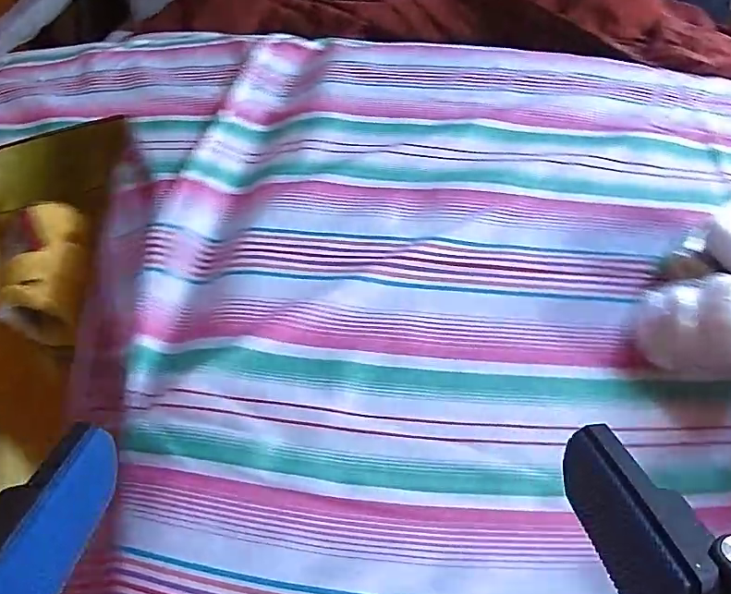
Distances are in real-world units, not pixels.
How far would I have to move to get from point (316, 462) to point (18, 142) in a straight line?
270 mm

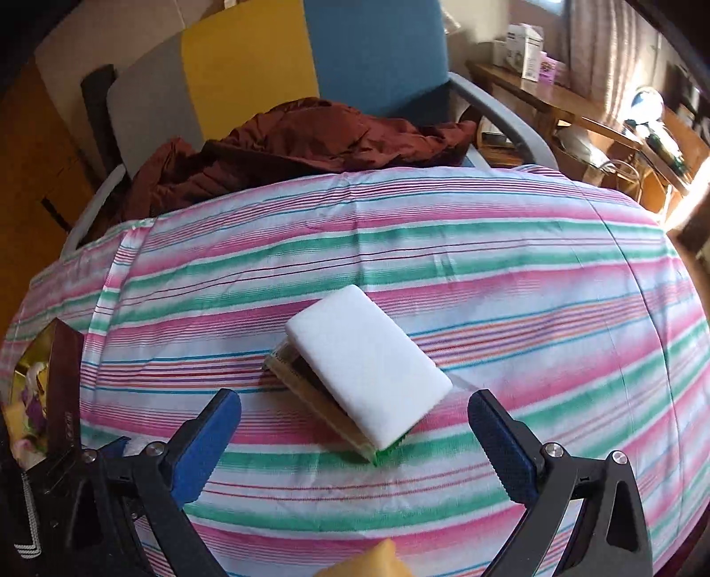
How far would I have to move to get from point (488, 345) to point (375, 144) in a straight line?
326 mm

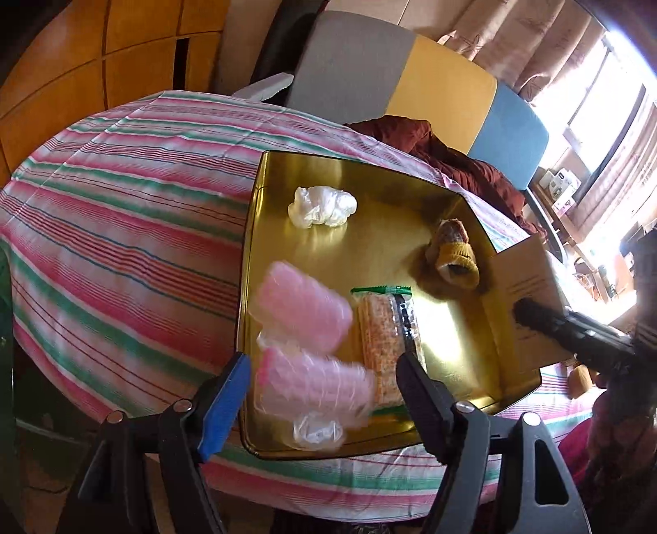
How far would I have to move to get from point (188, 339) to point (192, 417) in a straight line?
118 mm

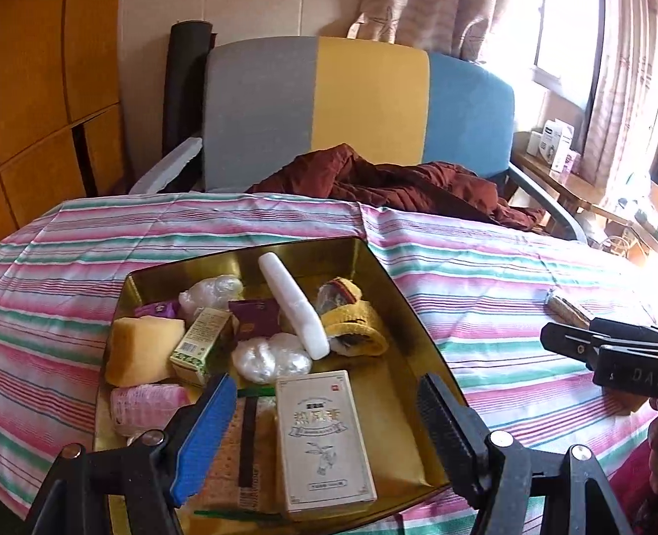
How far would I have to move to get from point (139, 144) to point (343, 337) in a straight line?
1409 mm

